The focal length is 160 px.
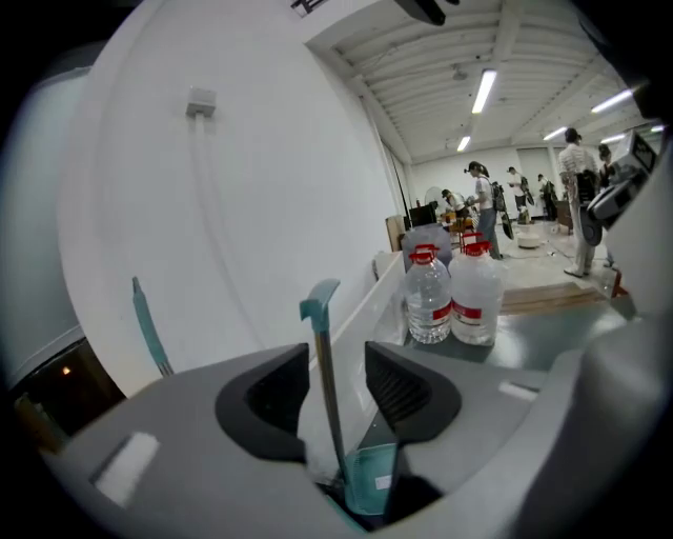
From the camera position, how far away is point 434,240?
1.415m

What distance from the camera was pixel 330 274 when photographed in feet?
2.238

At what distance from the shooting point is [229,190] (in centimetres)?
35.3

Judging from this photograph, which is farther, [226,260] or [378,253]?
[378,253]

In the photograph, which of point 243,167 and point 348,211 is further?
point 348,211

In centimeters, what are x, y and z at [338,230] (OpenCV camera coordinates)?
(-0.8, -17.8, 75.9)

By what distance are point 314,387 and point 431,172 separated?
252.92 inches

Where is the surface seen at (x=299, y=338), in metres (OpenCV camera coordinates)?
(-0.138, 0.245, 0.502)

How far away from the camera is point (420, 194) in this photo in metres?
4.915

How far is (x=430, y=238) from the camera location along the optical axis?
56.41 inches

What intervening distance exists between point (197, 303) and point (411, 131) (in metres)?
4.641

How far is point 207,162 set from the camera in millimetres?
295

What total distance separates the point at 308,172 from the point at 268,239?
1.223 ft

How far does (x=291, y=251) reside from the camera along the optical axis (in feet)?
1.708

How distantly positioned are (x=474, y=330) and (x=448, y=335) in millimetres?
200

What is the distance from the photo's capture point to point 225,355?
30.7cm

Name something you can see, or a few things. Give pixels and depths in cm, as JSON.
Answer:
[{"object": "white wall", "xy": [264, 157], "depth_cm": 43.9}]

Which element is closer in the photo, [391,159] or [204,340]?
[204,340]
